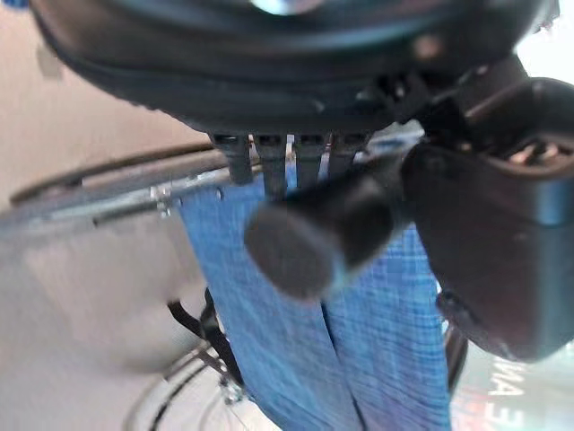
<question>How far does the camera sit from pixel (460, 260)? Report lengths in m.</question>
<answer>about 0.063 m</answer>
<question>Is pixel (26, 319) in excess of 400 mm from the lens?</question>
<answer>yes</answer>
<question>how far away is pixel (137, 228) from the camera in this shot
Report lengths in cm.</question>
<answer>about 66.0 cm</answer>
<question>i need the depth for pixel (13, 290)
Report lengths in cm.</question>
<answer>about 48.2 cm</answer>
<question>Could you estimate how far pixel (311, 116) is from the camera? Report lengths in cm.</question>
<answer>about 6.6 cm</answer>
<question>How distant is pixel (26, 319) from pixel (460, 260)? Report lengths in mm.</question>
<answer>about 713 mm</answer>
